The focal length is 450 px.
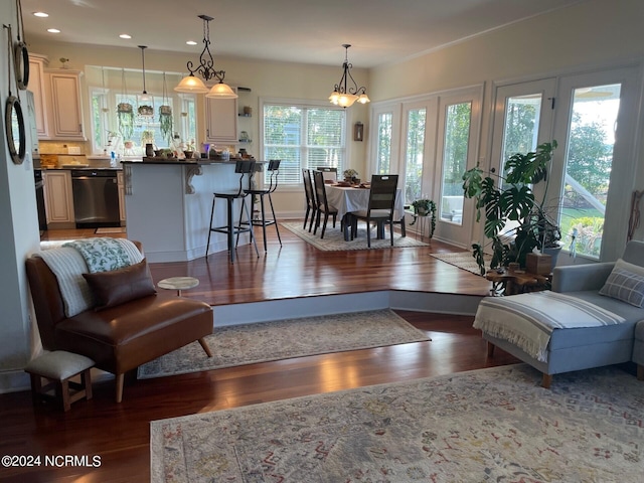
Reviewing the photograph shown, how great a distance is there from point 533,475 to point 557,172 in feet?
11.4

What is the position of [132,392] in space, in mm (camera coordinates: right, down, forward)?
(-1154, 922, 2760)

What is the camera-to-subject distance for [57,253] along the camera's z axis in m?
2.87

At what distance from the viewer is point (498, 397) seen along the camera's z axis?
108 inches

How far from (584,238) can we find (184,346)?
386 centimetres

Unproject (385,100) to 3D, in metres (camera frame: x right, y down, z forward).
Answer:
(1.14, -2.52, 8.09)

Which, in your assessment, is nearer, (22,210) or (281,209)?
(22,210)

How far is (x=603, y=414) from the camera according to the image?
2600 millimetres

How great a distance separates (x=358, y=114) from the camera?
8742 mm

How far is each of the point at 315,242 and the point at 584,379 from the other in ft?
12.9

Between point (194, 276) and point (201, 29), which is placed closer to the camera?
point (194, 276)

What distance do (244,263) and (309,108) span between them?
4268 millimetres

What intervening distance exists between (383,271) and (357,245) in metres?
1.29

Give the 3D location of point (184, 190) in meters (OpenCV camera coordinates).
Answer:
(-1.57, -0.58, 5.17)

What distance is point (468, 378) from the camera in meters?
2.99

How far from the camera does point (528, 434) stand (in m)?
2.39

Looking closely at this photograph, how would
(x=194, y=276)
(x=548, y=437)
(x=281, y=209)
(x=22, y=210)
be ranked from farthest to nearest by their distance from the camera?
(x=281, y=209)
(x=194, y=276)
(x=22, y=210)
(x=548, y=437)

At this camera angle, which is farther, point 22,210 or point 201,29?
point 201,29

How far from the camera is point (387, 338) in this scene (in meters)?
3.64

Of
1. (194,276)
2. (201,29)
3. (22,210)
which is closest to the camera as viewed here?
(22,210)

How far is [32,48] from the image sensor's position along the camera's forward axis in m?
6.80

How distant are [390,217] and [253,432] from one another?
14.1 ft

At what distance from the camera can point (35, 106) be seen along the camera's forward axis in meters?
6.71
